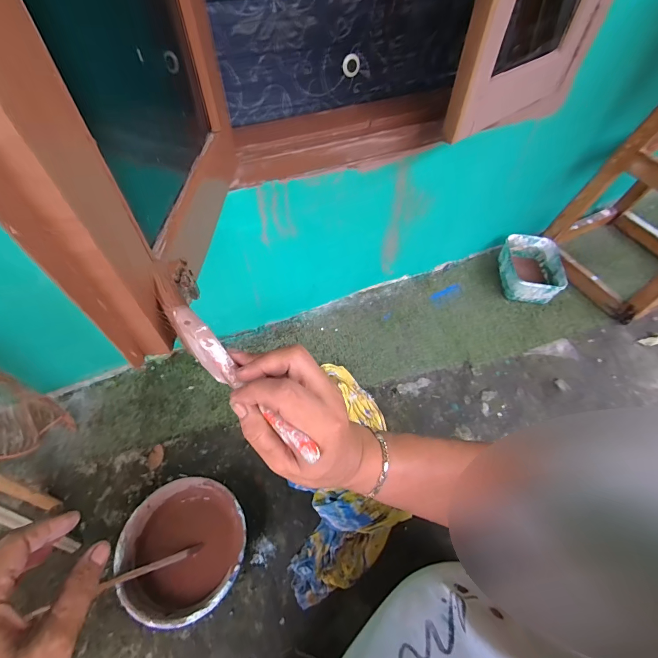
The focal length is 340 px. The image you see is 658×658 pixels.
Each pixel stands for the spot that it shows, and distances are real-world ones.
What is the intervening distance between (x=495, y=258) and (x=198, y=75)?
98.1cm

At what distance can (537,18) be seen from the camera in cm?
68.1

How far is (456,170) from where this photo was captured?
3.066 feet

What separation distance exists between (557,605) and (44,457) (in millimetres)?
1426

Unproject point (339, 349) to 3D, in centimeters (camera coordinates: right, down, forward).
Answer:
(2.6, 5.2, 85.7)

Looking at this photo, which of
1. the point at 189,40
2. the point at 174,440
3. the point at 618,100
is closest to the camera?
the point at 189,40

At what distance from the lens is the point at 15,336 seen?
26.26 inches

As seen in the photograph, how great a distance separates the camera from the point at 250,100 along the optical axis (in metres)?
0.697

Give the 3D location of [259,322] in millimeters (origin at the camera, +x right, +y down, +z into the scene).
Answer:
(-179, -16, 870)

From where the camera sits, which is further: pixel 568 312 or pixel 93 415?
pixel 568 312

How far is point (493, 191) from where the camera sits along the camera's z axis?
3.327 ft

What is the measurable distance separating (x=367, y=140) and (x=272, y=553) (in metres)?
0.783

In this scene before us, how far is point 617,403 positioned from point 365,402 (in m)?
0.639

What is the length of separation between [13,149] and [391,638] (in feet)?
1.294

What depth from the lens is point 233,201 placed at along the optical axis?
61.1 centimetres

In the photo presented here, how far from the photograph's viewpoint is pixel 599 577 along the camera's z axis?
101.9 centimetres

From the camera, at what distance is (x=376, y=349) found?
2.822 ft

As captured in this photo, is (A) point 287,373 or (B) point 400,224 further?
(B) point 400,224

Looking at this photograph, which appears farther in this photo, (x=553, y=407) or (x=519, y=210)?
(x=519, y=210)

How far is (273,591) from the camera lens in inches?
23.28

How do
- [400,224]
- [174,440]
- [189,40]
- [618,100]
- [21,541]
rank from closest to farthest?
[21,541] < [189,40] < [174,440] < [400,224] < [618,100]

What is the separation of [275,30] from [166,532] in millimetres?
957

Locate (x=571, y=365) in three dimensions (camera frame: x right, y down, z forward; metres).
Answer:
(0.633, 0.094, 0.883)
